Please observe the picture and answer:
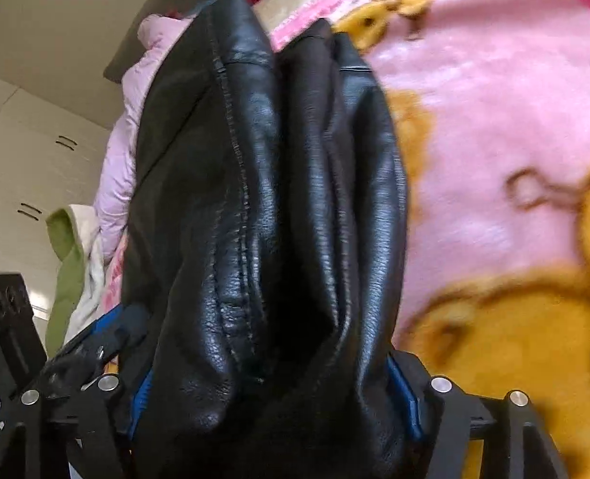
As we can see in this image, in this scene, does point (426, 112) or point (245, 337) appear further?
point (426, 112)

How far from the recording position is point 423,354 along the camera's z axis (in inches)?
4.17

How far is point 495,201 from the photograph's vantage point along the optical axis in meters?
0.108

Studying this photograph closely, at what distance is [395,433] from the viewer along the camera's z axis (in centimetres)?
6.4

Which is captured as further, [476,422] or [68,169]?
[68,169]

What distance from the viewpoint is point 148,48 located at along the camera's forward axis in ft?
2.885

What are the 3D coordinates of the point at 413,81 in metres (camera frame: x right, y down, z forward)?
(0.085, -0.112, 0.174)

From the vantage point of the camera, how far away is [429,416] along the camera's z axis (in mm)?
64

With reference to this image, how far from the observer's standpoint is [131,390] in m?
0.069

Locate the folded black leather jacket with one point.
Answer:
(268, 233)

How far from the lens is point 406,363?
0.086 meters

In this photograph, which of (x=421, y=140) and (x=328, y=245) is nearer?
(x=328, y=245)

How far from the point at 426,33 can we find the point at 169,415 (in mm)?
280

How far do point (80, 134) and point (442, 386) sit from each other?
3225 mm

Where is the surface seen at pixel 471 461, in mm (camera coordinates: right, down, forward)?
(68, 80, 70)

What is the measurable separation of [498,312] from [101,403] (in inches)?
5.37

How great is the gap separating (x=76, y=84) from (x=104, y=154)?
0.802 m

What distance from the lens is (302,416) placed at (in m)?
0.069
